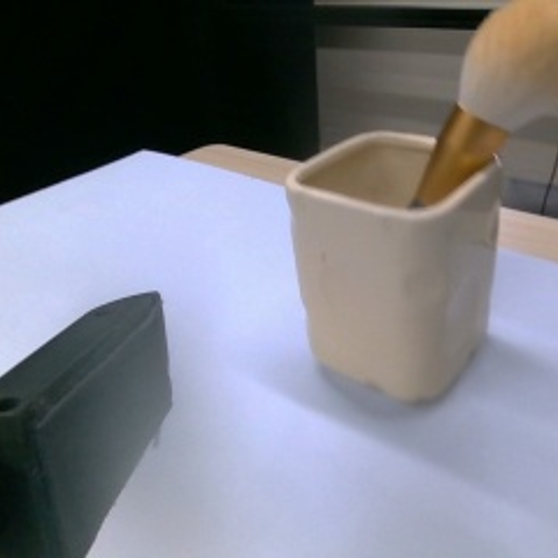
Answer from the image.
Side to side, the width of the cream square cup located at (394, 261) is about 9 centimeters.
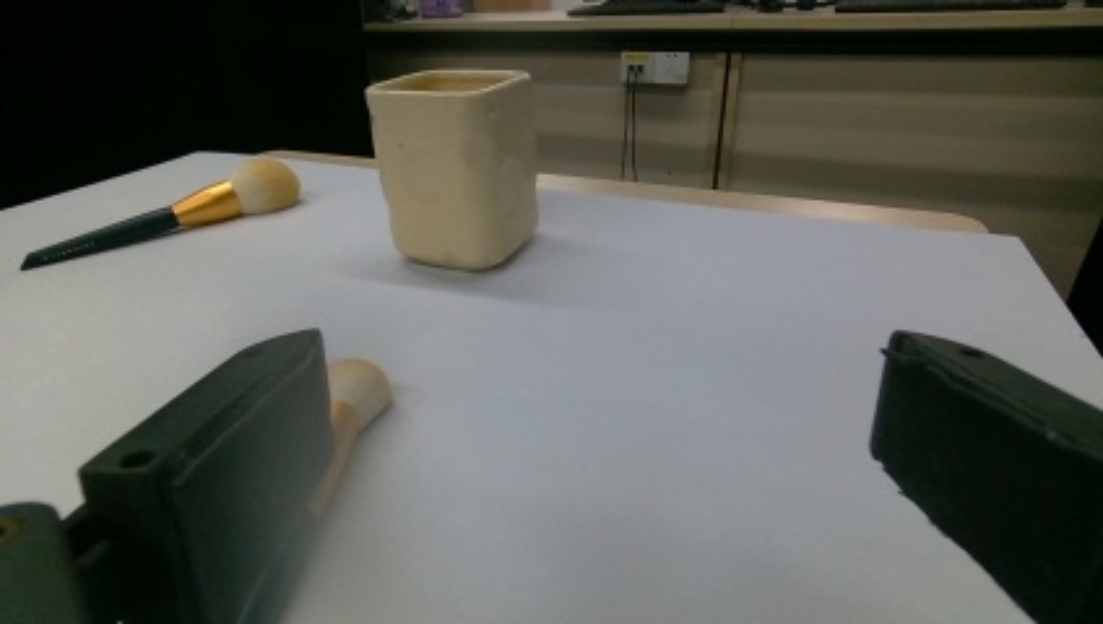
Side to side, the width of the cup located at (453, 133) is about 9 centimeters.
